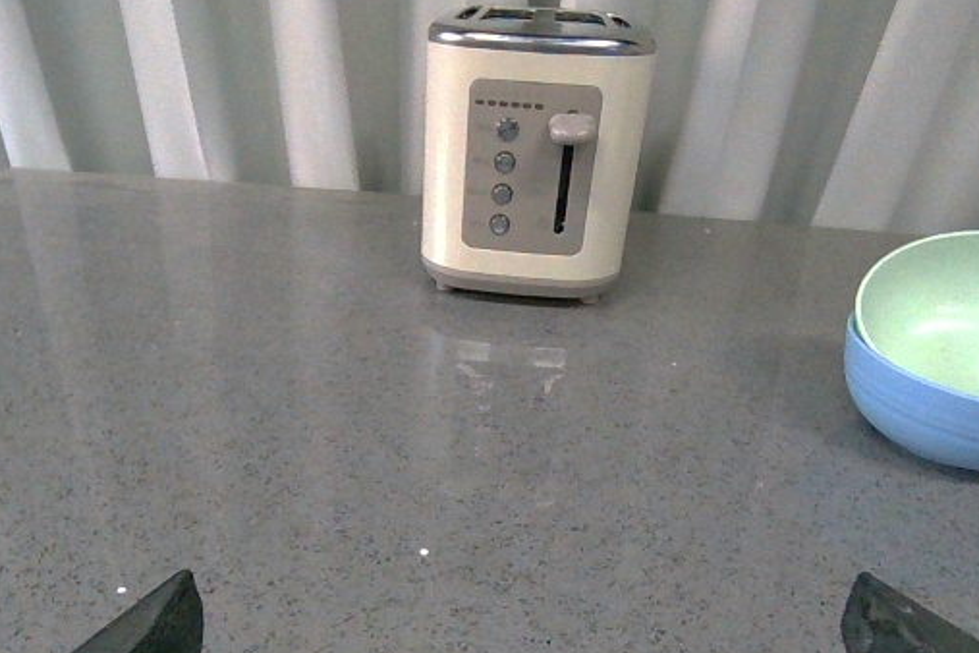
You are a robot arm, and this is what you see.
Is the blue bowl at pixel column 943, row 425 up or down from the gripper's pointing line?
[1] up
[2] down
2
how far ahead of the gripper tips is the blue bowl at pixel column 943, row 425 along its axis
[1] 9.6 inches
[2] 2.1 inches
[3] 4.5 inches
1
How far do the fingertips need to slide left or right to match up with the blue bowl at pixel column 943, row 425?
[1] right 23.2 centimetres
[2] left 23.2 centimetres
1
